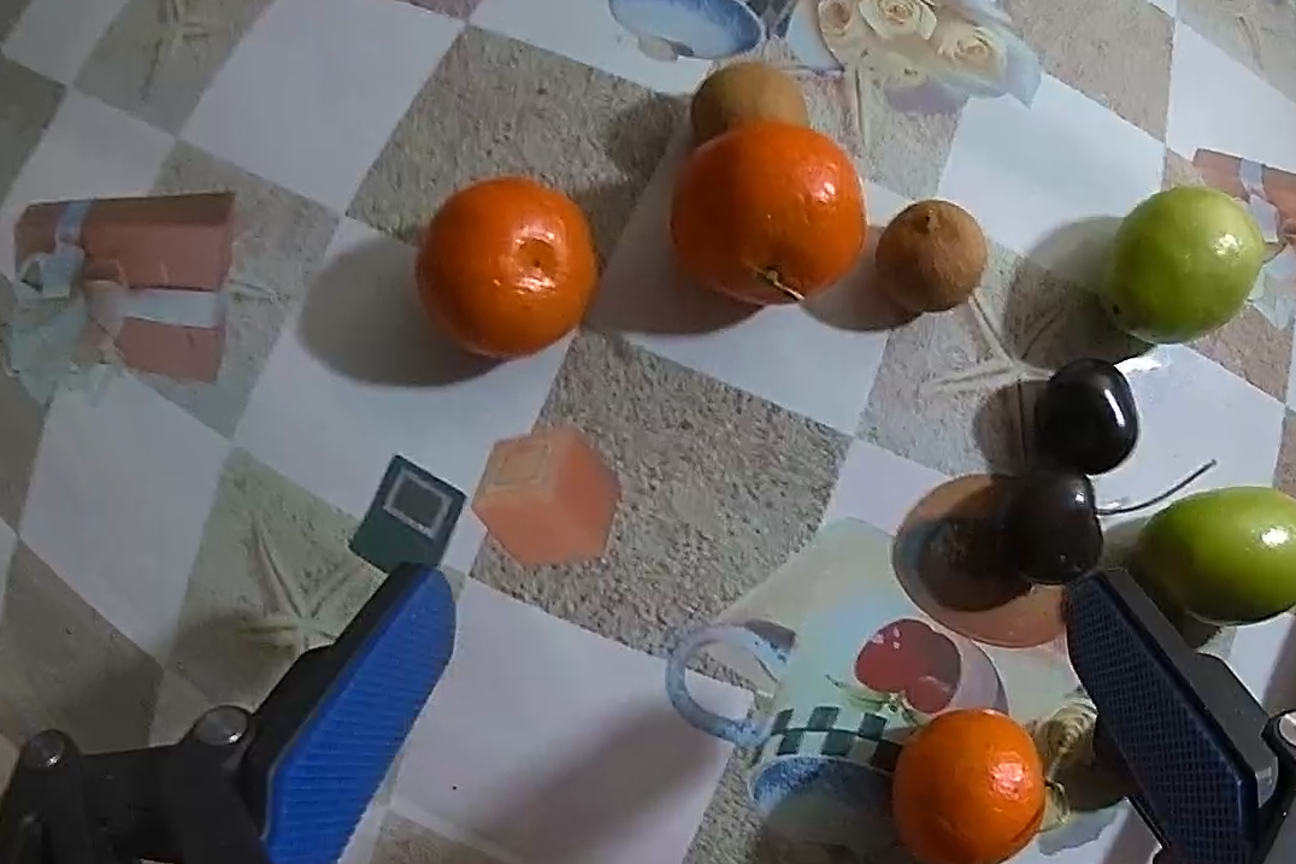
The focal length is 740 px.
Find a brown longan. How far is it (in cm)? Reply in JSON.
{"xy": [928, 253], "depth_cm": 15.8}
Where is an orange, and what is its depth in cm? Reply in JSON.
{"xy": [968, 787], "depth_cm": 12.3}
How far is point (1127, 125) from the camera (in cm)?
20.1
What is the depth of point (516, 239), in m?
0.134
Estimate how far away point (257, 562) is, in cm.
13.8
